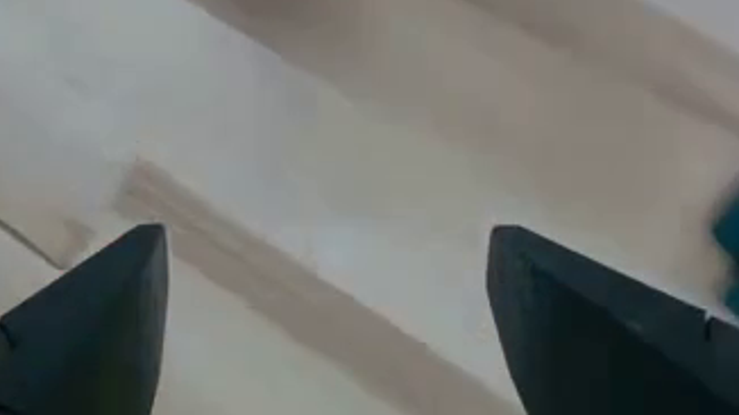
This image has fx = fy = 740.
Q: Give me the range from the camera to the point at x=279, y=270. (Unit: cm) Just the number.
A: 20.1
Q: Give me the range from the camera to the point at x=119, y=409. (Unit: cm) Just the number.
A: 7.9
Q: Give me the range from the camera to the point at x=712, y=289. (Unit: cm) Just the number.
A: 18.9
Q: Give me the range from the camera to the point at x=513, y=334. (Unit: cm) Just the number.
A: 10.4
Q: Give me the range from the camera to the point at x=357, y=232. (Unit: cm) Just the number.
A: 19.6
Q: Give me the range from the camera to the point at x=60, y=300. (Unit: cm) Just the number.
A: 7.6
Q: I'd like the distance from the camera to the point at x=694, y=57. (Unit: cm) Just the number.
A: 17.7
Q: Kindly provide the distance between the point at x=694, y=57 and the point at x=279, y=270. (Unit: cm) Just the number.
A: 11.4
